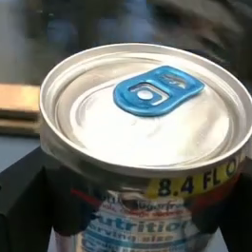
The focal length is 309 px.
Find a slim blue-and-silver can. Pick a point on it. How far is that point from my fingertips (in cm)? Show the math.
Where the fingertips would meet: at (132, 156), depth ≈ 11.0 cm
Slim blue-and-silver can: at (148, 108), depth ≈ 8.8 cm
Forward = object depth − fingertip depth = 8.8 − 11.0 = -2.2 cm
Right of the fingertips ≈ 0.3 cm
Down from the fingertips ≈ -1.7 cm
Total distance = √(forward² + right² + down²) = √((-2.2)² + 0.3² + (-1.7)²) = 2.8 cm
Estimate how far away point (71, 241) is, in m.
0.091
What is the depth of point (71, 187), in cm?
8.5
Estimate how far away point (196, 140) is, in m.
0.083
